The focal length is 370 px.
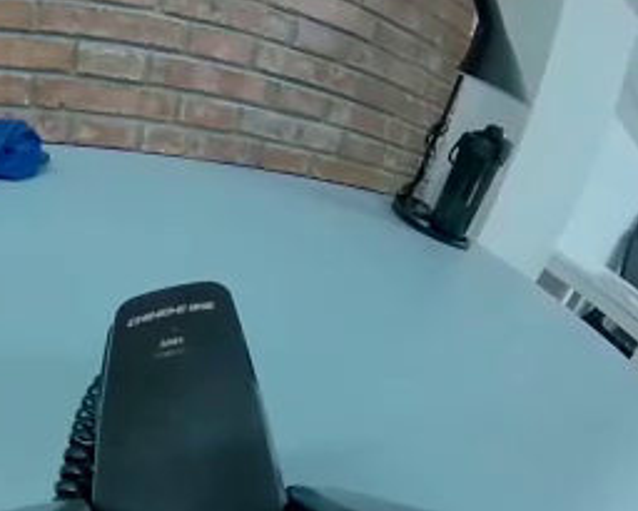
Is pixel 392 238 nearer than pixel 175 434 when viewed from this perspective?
No

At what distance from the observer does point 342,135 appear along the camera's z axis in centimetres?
82.1

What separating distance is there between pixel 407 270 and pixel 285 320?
25.4 cm

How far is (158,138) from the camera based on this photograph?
61.2 cm

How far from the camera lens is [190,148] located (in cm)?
65.3

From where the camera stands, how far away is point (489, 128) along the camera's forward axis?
66.6 cm

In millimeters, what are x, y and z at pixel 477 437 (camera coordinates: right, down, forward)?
(112, 116, 243)

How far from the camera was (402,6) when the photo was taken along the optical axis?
0.758m

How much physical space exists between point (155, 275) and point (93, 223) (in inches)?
4.16

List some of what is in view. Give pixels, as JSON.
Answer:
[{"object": "coiled cord", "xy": [78, 427]}]

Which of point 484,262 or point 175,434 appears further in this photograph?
point 484,262

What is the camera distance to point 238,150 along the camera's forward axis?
0.708 meters

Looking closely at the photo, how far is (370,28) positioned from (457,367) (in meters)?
0.685

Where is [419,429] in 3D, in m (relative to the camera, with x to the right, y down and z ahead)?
(0.067, 0.105, 0.227)

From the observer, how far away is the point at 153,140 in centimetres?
60.9

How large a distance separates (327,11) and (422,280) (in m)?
0.531

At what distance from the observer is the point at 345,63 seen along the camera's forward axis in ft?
2.452

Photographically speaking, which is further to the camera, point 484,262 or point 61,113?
point 484,262
